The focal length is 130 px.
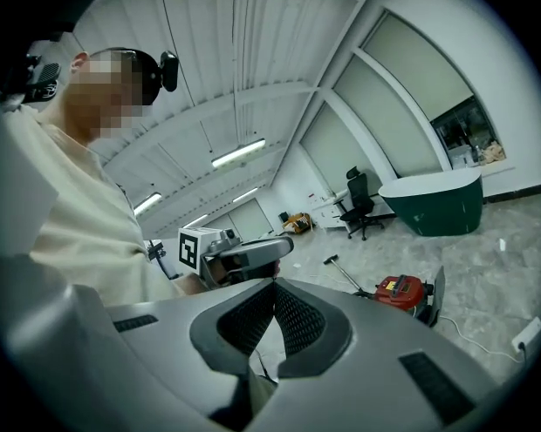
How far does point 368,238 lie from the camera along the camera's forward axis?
185.6 centimetres

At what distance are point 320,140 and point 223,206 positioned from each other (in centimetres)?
404.3

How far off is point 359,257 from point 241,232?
170.15 inches

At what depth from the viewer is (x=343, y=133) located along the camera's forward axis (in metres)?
2.116

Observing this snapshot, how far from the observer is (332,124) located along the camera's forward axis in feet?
7.223

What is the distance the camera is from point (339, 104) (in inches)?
66.01

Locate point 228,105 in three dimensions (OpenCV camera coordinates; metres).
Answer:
(-0.579, -1.496, 1.439)

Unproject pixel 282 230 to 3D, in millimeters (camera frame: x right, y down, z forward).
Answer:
(480, 590, 5353)

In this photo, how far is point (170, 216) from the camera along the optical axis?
12.648 ft

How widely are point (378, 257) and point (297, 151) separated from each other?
320.9 centimetres

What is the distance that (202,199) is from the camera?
4178 mm

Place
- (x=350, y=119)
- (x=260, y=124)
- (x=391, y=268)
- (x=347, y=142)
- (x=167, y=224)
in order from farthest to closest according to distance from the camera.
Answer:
(x=167, y=224), (x=260, y=124), (x=347, y=142), (x=350, y=119), (x=391, y=268)

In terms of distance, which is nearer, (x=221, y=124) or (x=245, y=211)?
(x=221, y=124)

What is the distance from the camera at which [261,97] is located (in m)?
1.533

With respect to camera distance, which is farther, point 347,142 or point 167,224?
point 167,224

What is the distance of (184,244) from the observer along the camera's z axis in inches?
7.94

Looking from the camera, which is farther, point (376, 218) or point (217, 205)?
point (217, 205)

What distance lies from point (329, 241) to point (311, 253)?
47.1 cm

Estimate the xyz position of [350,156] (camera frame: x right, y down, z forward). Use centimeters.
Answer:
(160.2, -120.3, 227.9)

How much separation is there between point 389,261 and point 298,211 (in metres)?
4.403

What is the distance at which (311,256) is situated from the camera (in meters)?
2.534

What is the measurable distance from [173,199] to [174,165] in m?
1.172

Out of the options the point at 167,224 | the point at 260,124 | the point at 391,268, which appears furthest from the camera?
the point at 167,224
